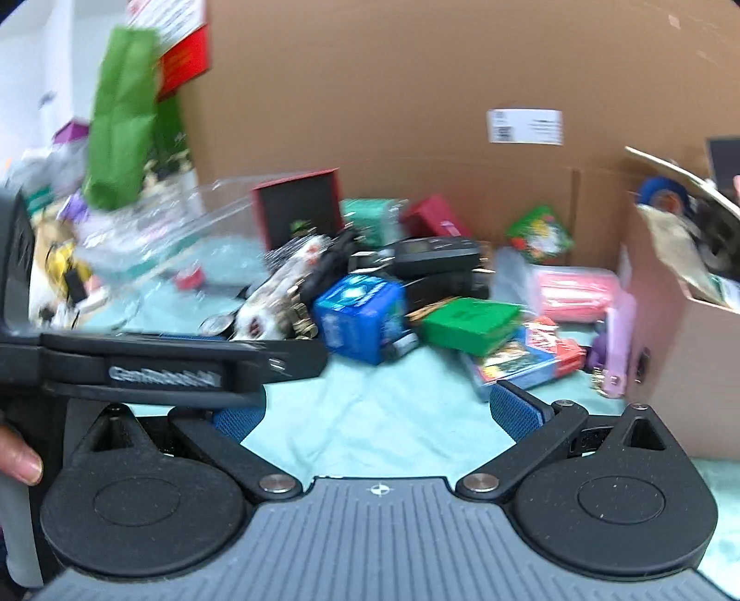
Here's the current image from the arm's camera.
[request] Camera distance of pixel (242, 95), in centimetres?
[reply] 45.7
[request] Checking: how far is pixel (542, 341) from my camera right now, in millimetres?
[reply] 262
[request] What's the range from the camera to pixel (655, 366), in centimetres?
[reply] 16.5
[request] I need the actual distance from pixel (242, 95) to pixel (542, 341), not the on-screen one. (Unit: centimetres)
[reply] 54.0
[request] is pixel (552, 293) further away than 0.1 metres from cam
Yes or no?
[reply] Yes.
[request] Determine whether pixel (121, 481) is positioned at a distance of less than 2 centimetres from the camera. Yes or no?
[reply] No.
